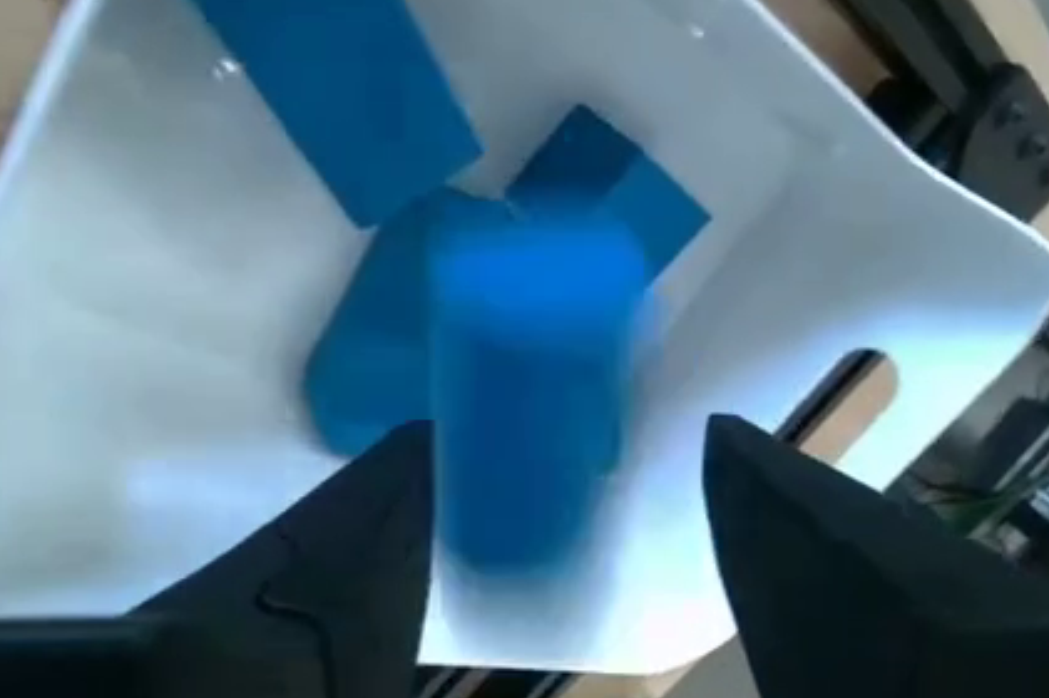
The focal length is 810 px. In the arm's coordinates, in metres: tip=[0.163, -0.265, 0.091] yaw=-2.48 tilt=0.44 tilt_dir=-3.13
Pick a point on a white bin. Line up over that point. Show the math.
White bin: at (95, 445)
Spot straight below the gripper: (395, 157)
Gap right in the picture ~ -0.082 m
Gap up in the picture ~ -0.067 m
Picture right, in the arm's axes = (cos(yaw), sin(yaw)) = (cos(-2.48), sin(-2.48)) = (-0.789, -0.614)
Picture up, in the arm's axes = (-sin(yaw), cos(yaw)) = (0.614, -0.789)
Move = gap right * picture right + gap up * picture up = -0.082 * (-0.789, -0.614) + (-0.067) * (0.614, -0.789) = (0.024, 0.103) m
Goal = tip + move = (0.163, -0.265) + (0.024, 0.103) = (0.187, -0.162) m
Length of the move = sqrt(0.024**2 + 0.103**2) = 0.106 m
Lined up before the move (within 0.02 m)? 0.106 >= 0.02, so no
